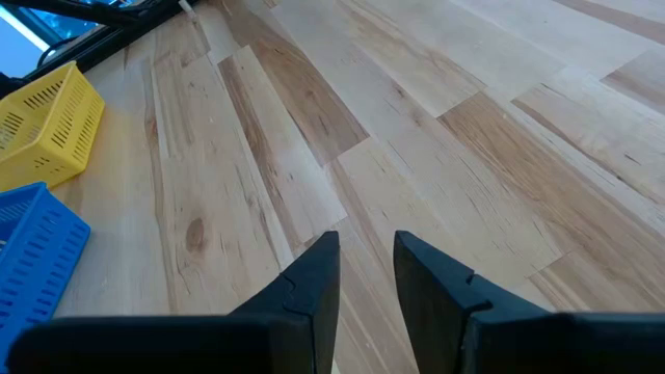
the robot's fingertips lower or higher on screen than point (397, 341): higher
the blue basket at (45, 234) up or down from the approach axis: down
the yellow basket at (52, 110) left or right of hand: left
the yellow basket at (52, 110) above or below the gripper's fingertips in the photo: above
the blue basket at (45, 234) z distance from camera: 26.4 cm
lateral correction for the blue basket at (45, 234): left
